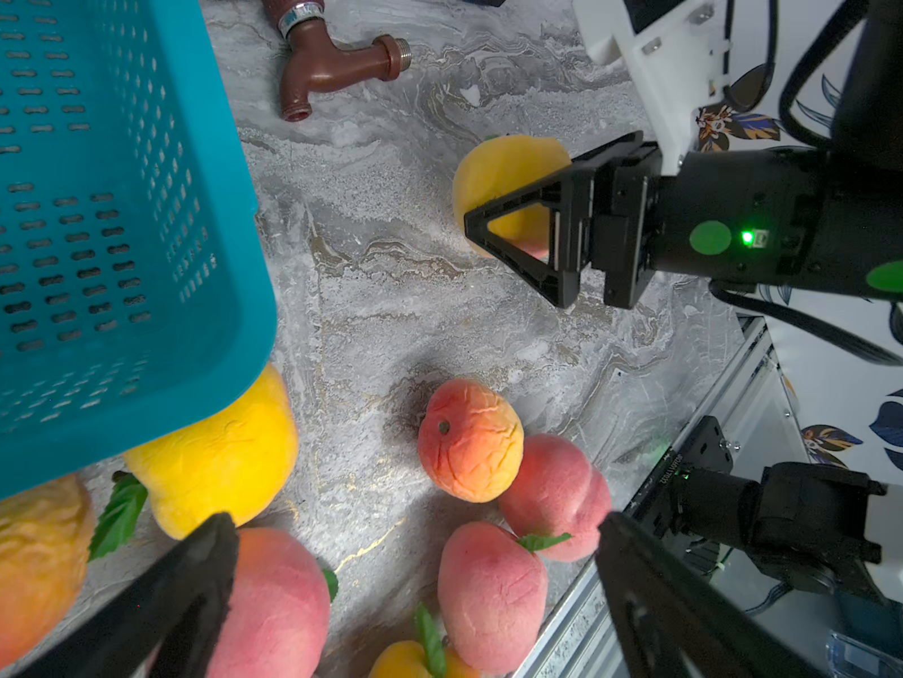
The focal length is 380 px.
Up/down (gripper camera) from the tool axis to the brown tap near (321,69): up
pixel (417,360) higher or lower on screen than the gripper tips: higher
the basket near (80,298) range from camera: 192 millimetres
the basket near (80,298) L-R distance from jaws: 173 millimetres left
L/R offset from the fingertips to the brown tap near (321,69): 63 millimetres left
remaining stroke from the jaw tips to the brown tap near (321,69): 225 millimetres
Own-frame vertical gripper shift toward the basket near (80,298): up
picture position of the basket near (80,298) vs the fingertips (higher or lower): higher
